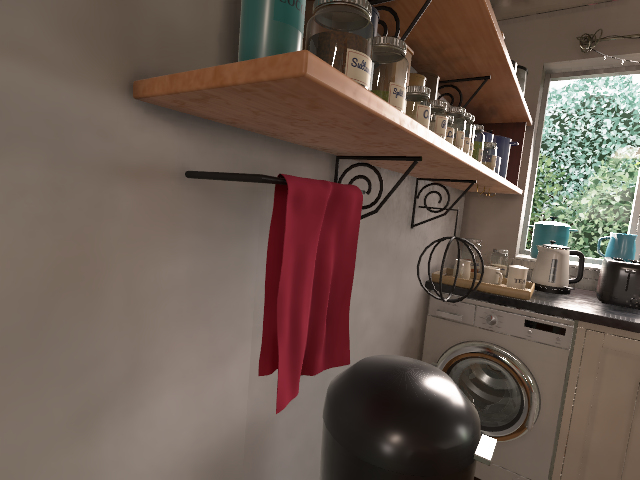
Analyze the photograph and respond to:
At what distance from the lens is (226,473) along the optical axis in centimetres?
78.3

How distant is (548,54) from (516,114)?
0.47m

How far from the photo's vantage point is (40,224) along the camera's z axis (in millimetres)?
446

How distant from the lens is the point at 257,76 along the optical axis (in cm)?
38.5

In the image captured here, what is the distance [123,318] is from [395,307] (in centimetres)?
112.4

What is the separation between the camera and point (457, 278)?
5.600 feet

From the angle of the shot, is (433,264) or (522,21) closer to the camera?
(433,264)

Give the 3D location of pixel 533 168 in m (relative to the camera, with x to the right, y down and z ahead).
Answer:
(1.245, -0.417, 2.157)

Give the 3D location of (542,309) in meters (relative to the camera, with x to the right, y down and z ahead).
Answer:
(0.909, 0.284, 1.511)

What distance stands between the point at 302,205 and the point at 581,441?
1.65 meters

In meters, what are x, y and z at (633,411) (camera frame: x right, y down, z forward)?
(1.178, 0.644, 1.390)

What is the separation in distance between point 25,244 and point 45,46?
231 mm

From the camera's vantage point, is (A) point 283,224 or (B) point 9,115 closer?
(B) point 9,115

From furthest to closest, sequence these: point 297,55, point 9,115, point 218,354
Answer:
point 218,354, point 9,115, point 297,55

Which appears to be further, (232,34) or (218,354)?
(218,354)

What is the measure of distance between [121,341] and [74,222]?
0.19 metres

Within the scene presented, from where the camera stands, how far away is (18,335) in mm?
443

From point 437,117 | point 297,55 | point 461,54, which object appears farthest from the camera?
point 461,54

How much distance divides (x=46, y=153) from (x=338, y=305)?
0.51 metres

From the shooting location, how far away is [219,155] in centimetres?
65.6

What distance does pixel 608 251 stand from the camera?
6.168 ft

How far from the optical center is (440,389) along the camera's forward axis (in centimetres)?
76.7

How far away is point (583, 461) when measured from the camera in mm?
1484
